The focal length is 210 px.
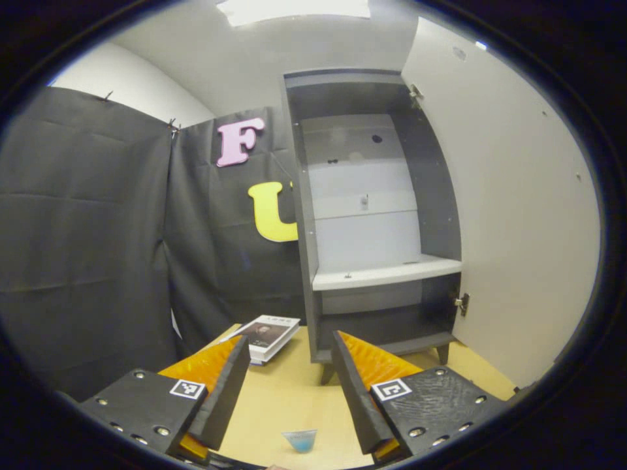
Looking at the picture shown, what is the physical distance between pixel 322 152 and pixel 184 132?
1019mm

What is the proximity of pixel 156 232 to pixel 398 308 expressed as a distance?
1.21 m

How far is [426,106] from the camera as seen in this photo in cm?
38.9

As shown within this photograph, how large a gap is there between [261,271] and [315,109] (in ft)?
2.74

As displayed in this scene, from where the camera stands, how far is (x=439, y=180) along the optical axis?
1.579 feet

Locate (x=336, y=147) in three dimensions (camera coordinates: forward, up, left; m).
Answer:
(0.734, 0.378, -0.094)

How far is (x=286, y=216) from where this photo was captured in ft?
3.14

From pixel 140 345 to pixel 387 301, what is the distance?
112.8 centimetres

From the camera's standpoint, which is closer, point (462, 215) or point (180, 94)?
point (462, 215)

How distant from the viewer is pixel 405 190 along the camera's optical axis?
70.0 cm

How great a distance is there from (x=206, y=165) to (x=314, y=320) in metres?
1.07

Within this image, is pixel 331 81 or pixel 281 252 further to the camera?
pixel 281 252

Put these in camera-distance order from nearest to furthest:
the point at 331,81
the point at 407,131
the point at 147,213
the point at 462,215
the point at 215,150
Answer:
the point at 462,215
the point at 331,81
the point at 407,131
the point at 147,213
the point at 215,150

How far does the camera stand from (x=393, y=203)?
703mm

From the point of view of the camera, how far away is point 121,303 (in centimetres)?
58.2

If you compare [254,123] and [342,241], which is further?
[254,123]

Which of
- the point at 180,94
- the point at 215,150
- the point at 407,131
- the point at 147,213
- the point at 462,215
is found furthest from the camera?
the point at 180,94

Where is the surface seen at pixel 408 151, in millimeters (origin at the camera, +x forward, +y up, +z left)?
(651, 342, -357)

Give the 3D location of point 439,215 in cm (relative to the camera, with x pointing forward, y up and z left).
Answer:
(52.3, 6.5, -36.7)

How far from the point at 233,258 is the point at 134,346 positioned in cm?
75.0

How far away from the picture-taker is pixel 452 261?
1.433 ft

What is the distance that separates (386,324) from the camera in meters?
0.55

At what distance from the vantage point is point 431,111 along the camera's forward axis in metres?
0.38
